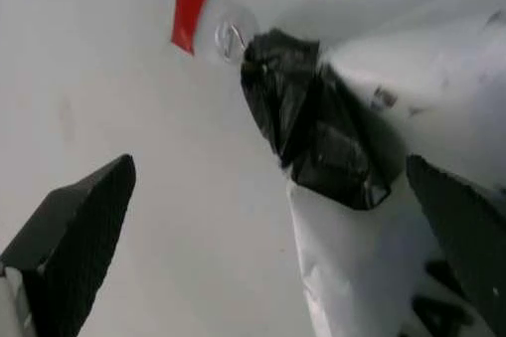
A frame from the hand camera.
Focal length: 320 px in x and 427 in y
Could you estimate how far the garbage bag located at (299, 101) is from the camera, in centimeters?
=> roughly 20 centimeters
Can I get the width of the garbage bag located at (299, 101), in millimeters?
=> roughly 60 millimeters
